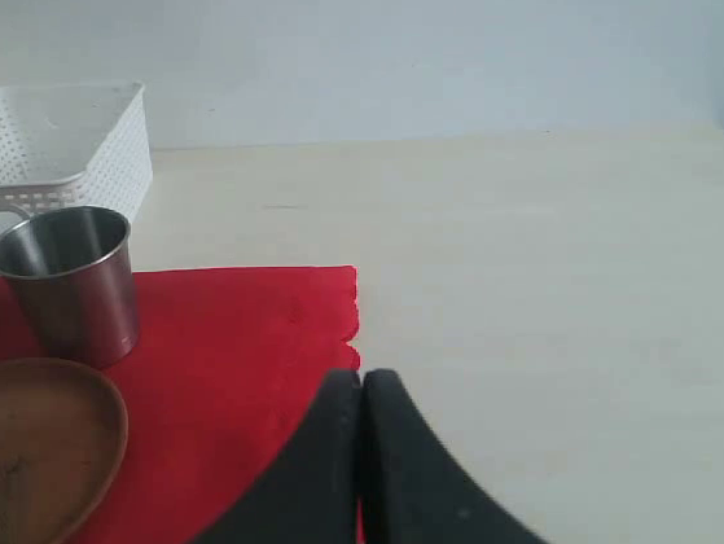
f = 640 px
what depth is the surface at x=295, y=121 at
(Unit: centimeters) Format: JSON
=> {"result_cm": 66.5}
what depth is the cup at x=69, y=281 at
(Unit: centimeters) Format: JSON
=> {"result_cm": 34.9}
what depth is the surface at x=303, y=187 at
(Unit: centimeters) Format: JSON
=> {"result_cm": 60.0}
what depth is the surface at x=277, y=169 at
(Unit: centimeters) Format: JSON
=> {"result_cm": 63.3}
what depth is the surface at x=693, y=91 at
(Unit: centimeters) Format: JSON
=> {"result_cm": 66.0}
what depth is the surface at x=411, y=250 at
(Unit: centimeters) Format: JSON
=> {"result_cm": 50.8}
